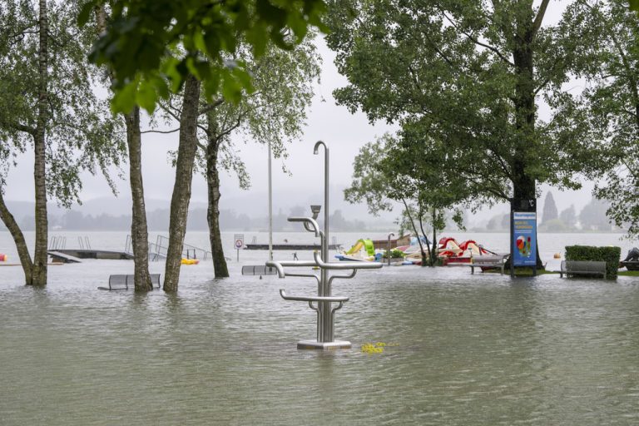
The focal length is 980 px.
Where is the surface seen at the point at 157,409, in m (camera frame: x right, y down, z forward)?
(-1.37, 1.66, 8.28)

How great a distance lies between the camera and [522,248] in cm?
3712

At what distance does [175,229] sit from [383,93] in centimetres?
1144

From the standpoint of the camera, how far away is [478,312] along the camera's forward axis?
20125mm

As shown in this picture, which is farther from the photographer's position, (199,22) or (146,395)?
(146,395)

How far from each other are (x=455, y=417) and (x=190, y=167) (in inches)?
786

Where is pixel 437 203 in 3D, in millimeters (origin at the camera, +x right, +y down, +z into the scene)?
(4356, -354, 36219)

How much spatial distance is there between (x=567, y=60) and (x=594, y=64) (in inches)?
40.1

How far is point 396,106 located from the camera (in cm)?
3638

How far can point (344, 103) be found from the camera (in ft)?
123

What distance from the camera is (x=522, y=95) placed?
124ft

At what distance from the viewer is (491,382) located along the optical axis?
998cm

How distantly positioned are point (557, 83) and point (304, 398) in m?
30.7

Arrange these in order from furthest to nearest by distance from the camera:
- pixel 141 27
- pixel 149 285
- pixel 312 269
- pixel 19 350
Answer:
pixel 312 269
pixel 149 285
pixel 19 350
pixel 141 27

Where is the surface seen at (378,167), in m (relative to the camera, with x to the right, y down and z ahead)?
(2.35, -1.81, 39.16)

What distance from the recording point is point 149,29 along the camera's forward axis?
342cm

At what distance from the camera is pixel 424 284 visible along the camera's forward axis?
32688 millimetres

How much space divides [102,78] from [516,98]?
15690mm

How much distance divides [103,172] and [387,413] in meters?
24.2

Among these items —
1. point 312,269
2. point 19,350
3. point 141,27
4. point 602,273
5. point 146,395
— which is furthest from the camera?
point 312,269

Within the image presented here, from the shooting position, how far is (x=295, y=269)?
49781mm

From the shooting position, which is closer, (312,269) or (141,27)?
(141,27)
